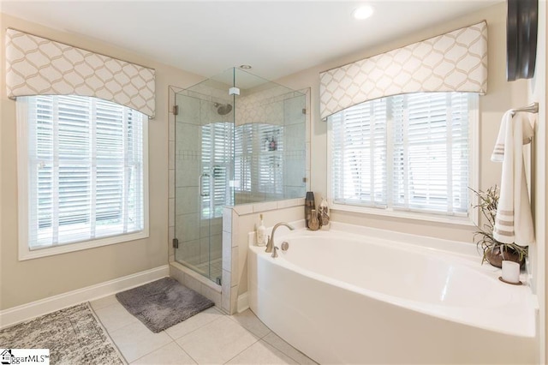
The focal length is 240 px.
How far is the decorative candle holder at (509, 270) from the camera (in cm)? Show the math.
Edges: (510, 260), (510, 284)
Actual size ≈ 14.3 cm
Apparent size = 284 − 260 = 24 px
Depth = focal length × actual size / apparent size = 240 × 14.3 / 24 = 143.0 cm
